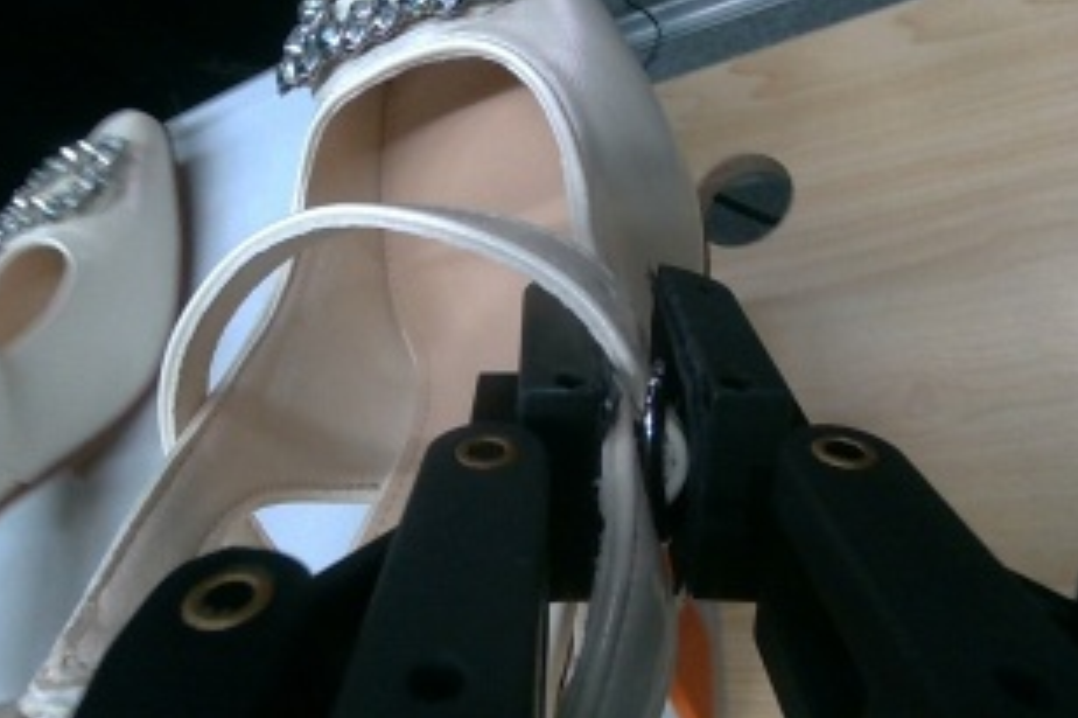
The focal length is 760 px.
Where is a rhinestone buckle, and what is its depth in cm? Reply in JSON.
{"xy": [68, 180], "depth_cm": 26.1}
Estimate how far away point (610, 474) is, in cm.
8.3
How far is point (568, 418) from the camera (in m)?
0.078
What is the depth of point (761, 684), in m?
0.279
